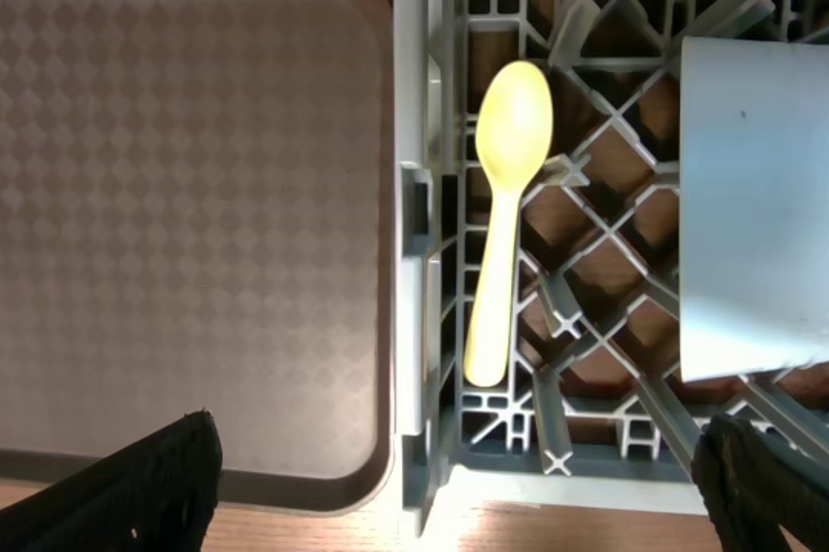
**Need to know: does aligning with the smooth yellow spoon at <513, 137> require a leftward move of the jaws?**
no

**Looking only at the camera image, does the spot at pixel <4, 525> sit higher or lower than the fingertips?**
lower

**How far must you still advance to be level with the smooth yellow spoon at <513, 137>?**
6 in

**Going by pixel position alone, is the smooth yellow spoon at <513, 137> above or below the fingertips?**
above

